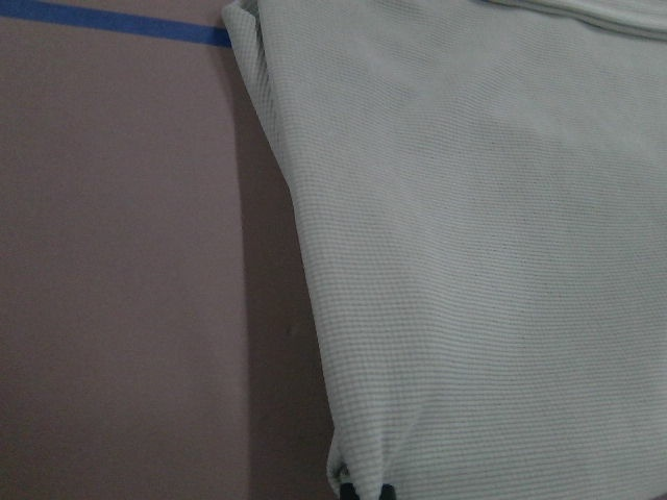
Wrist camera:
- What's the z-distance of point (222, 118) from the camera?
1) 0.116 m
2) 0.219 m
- 2
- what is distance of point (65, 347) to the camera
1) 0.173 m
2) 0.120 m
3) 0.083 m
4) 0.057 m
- 1
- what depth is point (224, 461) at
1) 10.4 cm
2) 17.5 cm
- 2
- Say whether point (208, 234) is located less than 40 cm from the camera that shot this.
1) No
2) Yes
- 2
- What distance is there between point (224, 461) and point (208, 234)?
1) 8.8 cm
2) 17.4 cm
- 1
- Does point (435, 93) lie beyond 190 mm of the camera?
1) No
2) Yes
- 2
